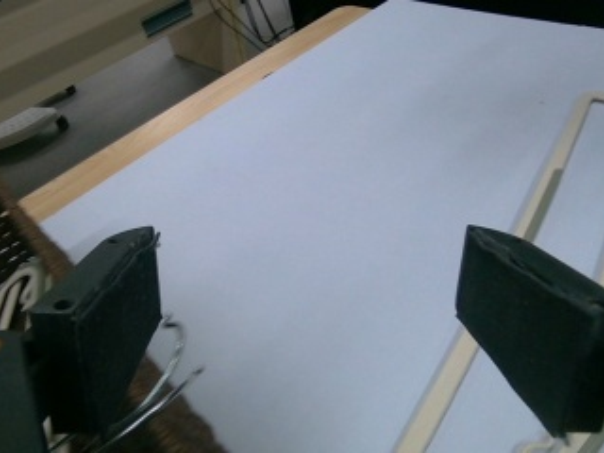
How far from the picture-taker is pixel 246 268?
333 millimetres

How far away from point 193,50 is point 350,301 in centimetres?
189.4

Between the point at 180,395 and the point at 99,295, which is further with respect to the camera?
the point at 180,395

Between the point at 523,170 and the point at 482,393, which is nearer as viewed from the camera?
the point at 482,393

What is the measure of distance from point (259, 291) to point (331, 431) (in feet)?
0.37

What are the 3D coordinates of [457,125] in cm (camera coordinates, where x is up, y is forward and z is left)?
(10.1, 42.4, -15.5)

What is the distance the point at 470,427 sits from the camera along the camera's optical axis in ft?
0.78

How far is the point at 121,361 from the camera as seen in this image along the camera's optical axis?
0.08 meters

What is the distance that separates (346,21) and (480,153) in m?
0.40

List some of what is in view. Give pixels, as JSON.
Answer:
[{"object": "cream hanger", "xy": [555, 165]}]

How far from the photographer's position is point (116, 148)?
510 millimetres

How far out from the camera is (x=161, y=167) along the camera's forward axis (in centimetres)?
44.0

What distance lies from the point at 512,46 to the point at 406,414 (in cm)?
46.1

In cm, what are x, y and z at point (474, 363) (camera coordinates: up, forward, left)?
(-8.5, 26.3, -10.7)

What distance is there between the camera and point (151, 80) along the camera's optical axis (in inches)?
74.19

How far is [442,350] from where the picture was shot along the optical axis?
27.1 cm

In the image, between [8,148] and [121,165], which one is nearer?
[121,165]

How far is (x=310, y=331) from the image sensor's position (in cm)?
28.9
